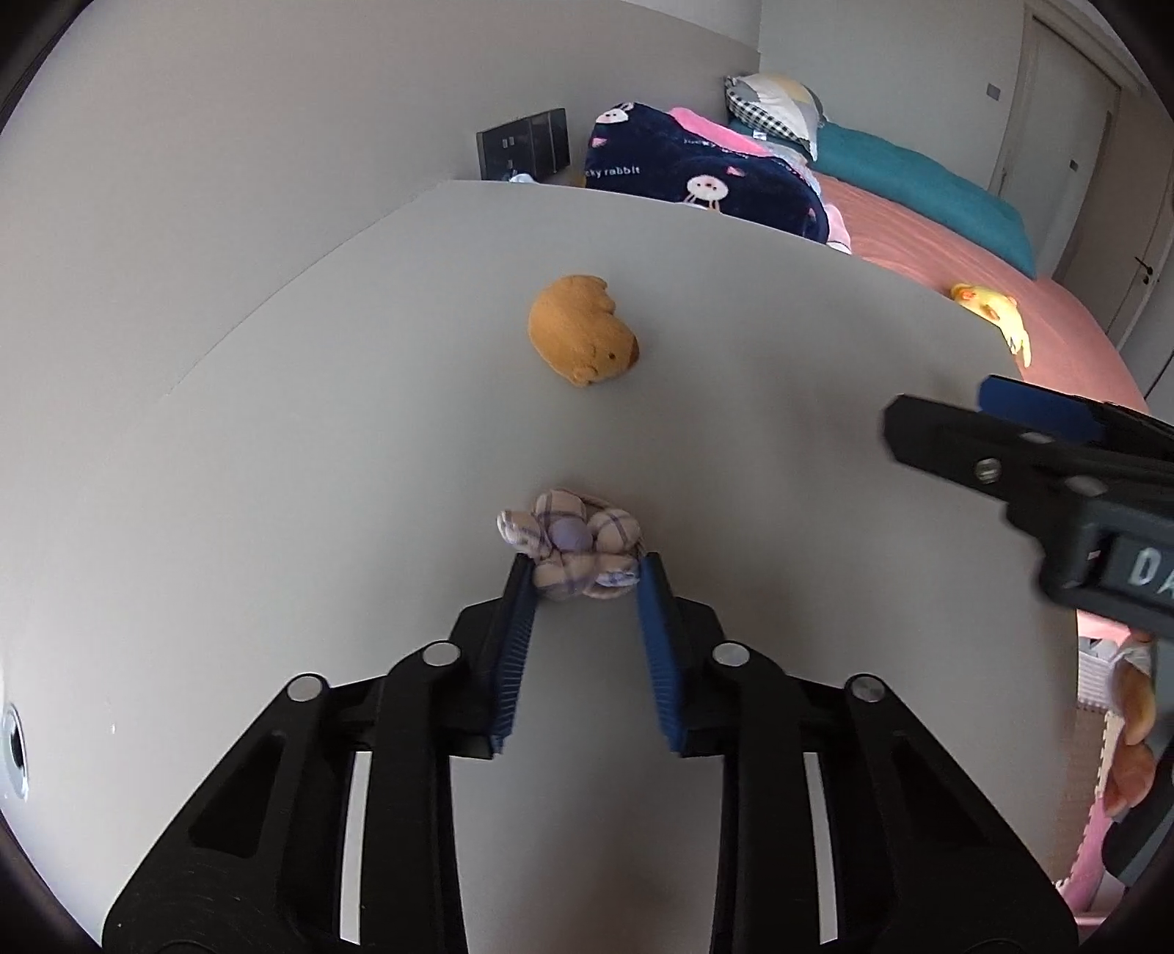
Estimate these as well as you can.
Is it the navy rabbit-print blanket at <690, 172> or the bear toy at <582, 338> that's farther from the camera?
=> Of the navy rabbit-print blanket at <690, 172> and the bear toy at <582, 338>, the camera is farther from the navy rabbit-print blanket.
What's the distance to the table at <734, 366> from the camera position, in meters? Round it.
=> The camera depth at the table at <734, 366> is 0.18 meters.
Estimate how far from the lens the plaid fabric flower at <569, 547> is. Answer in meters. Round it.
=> Along the camera's viewing axis, the plaid fabric flower at <569, 547> is 0.12 meters out.
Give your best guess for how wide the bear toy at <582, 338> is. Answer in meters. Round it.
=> To grasp the bear toy at <582, 338>, the gripper must open about 0.03 meters.
